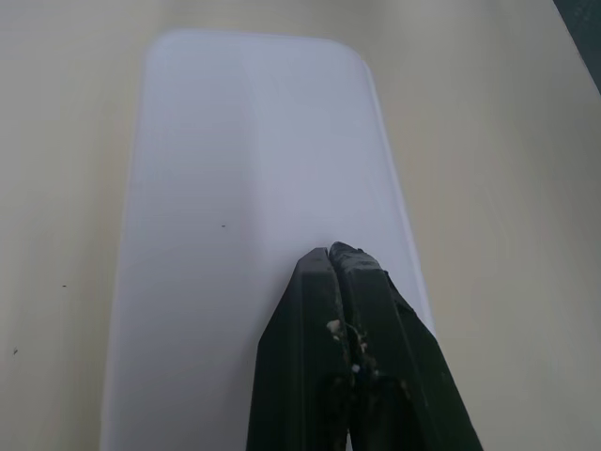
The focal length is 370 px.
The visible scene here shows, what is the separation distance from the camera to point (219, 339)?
0.270ft

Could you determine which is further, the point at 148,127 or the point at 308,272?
the point at 148,127

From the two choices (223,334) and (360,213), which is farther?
(360,213)

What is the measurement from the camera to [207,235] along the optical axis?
0.093 meters

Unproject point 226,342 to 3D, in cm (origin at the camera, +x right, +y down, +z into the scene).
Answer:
(-1.6, 2.6, 8.2)

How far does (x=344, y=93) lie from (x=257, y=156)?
0.148 feet

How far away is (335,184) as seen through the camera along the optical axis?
108 millimetres

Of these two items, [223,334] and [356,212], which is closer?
[223,334]

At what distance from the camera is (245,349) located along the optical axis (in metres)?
0.082

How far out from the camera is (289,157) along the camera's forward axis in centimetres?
10.8

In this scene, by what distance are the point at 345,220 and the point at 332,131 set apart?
0.033m

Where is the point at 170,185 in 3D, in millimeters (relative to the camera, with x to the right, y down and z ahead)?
(-34, -11, 97)

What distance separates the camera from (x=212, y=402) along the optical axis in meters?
0.076

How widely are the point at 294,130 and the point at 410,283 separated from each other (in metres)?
0.057

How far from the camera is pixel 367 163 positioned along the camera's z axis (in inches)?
4.63

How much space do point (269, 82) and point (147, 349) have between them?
87mm

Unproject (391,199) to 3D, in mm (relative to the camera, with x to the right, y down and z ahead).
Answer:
(28, -9, 115)

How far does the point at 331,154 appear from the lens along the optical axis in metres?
0.113

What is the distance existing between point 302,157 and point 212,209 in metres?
0.031

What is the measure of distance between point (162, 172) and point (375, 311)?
0.219 ft

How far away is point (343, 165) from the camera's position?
4.45 inches
